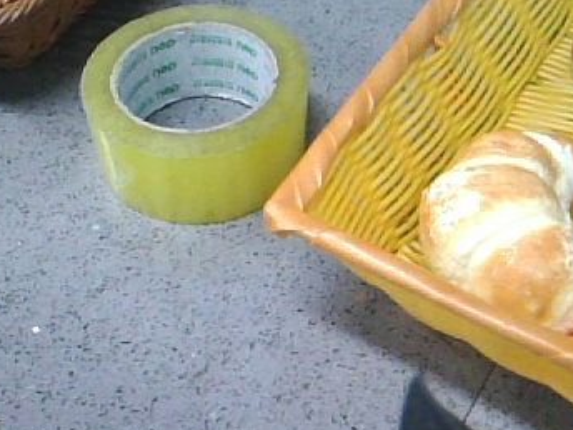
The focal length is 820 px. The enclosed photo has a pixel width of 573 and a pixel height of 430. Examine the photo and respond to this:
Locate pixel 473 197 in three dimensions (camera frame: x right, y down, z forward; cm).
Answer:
(7.1, -0.6, 32.8)

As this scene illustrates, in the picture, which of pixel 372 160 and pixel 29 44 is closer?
pixel 372 160

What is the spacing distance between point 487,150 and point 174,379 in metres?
0.16

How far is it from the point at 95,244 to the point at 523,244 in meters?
0.19

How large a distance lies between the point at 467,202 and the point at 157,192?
142 mm

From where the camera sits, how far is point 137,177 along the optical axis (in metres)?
0.38

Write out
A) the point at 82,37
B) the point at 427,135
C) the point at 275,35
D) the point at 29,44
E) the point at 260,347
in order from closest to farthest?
the point at 260,347
the point at 427,135
the point at 275,35
the point at 29,44
the point at 82,37

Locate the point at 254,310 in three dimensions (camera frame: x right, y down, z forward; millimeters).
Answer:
(-14, 43, 368)

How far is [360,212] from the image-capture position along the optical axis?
0.35 meters

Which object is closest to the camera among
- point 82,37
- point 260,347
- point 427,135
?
point 260,347

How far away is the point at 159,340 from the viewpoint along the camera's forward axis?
0.36 meters

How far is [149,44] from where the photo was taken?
16.54 inches

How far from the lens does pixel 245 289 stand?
0.38 metres

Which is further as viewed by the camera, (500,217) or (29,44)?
(29,44)

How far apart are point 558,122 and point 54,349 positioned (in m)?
0.27

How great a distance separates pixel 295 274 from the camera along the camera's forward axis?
381 millimetres

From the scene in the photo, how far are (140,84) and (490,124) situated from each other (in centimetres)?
17.8

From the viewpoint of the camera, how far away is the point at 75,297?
371mm

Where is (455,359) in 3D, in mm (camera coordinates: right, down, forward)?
(70, 60, 352)

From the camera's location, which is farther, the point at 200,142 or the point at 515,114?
the point at 515,114

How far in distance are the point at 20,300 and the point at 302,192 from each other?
0.15 m

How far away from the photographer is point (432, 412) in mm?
109

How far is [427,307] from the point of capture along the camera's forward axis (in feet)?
0.99
